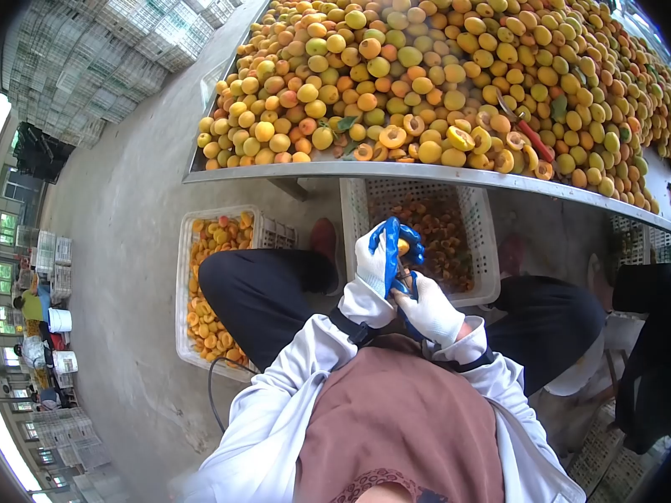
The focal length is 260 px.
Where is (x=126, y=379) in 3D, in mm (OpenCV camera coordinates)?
(-1475, 912, 1189)

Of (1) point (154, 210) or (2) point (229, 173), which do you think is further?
(1) point (154, 210)

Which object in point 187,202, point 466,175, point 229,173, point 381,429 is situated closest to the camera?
point 381,429

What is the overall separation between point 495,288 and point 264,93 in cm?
68.5

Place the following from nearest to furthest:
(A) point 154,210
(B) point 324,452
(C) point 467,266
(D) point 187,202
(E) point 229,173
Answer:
(B) point 324,452
(E) point 229,173
(C) point 467,266
(D) point 187,202
(A) point 154,210

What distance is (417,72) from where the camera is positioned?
1.280ft

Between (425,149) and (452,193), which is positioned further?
(452,193)

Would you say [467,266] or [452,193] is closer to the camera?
[467,266]

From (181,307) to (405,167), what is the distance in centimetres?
82.7

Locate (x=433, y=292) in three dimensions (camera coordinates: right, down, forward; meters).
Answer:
(0.141, 0.059, 0.348)

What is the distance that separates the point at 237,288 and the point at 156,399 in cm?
138.2

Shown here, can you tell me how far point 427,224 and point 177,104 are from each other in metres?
1.774

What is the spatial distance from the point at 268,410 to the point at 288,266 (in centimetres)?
33.9

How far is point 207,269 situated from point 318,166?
11.15 inches

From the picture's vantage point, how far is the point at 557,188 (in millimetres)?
317

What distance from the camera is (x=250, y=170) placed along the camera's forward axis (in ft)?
1.654

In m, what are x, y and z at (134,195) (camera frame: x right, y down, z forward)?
(-1.412, -0.393, 1.370)

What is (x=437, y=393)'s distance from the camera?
0.261 meters

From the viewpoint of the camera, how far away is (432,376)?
11.62 inches

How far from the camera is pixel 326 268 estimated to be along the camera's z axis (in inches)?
27.68

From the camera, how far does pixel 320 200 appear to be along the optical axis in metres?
0.955

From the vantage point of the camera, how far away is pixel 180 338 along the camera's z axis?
75.1 cm

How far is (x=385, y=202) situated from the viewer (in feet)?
2.816
